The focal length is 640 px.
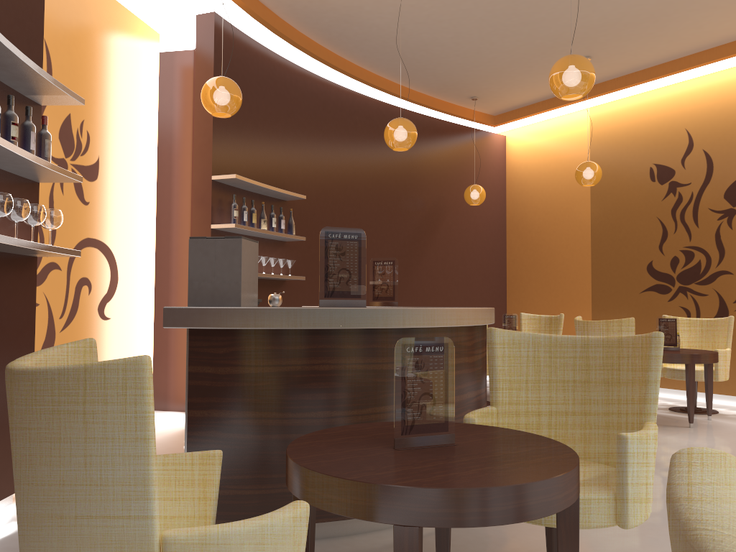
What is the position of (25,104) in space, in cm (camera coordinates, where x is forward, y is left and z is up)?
(348, 187, 94)

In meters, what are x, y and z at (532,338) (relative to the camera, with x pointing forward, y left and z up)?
(2.85, -0.73, -0.28)

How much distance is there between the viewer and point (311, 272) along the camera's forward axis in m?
7.30

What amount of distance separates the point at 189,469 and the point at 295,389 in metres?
1.15

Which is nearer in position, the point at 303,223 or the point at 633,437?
the point at 633,437

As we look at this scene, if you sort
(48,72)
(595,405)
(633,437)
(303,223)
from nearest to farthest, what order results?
(633,437)
(595,405)
(48,72)
(303,223)

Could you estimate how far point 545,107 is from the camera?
895 cm

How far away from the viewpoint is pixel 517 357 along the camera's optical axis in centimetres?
283

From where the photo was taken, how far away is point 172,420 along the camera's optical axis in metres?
6.11

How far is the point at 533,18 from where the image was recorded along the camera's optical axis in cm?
641

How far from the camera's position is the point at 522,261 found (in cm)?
976

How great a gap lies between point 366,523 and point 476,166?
7.35 meters

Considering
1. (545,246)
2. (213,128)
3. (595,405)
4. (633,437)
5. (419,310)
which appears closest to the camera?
(633,437)

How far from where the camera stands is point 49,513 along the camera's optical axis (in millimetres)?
1240

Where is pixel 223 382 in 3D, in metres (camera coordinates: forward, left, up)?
(2.97, 0.67, -0.49)

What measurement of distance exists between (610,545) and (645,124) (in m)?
6.59

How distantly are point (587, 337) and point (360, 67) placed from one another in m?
5.80

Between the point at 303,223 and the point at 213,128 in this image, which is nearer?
the point at 213,128

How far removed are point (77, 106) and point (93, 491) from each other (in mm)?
4688

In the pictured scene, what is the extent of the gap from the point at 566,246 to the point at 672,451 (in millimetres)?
4615

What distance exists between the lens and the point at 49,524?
1.24 m

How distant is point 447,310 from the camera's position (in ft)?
11.0

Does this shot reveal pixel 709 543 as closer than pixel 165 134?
Yes
